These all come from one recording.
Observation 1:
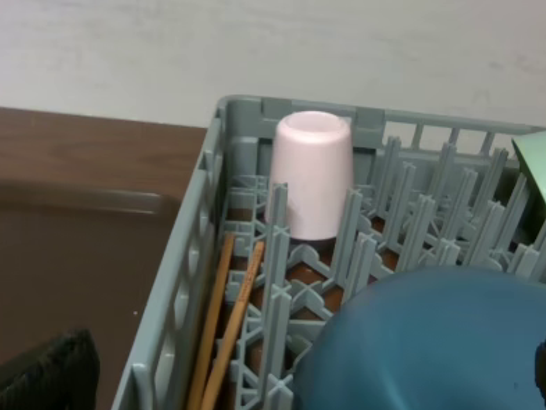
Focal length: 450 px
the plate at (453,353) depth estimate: 19 cm
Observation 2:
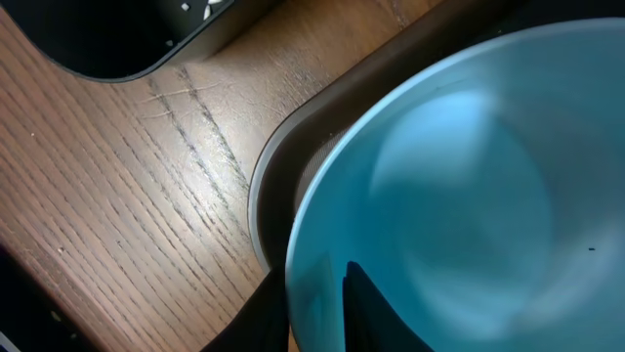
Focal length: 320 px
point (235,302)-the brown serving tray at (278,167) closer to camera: the brown serving tray at (278,167)
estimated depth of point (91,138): 13 cm
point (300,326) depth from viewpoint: 8 cm
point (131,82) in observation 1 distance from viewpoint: 59 cm
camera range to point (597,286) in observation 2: 11 cm
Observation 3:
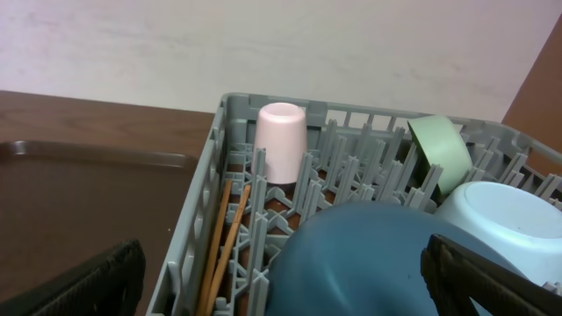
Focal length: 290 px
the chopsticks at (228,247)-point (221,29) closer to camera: the chopsticks at (228,247)
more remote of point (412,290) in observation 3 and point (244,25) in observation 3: point (244,25) in observation 3
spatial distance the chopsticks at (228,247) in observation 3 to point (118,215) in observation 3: 14 cm
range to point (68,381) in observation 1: 9 cm
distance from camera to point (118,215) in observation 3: 32 cm
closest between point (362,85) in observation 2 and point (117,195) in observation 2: point (362,85) in observation 2
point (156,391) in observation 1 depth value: 19 cm
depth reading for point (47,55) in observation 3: 54 cm
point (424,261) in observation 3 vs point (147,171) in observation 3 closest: point (424,261) in observation 3
